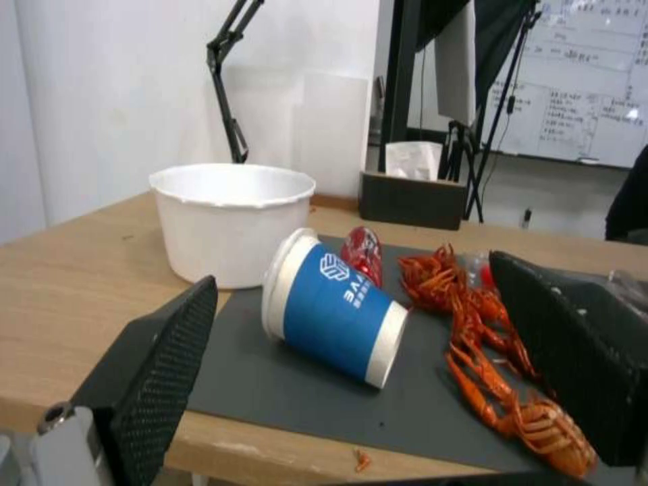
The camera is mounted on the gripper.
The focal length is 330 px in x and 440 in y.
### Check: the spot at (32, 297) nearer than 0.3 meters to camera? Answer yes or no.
No

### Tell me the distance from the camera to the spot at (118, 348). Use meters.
0.08 meters

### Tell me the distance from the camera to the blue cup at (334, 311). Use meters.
0.28 meters

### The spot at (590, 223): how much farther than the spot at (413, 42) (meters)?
1.77 meters

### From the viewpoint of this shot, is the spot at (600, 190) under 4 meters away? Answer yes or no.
Yes

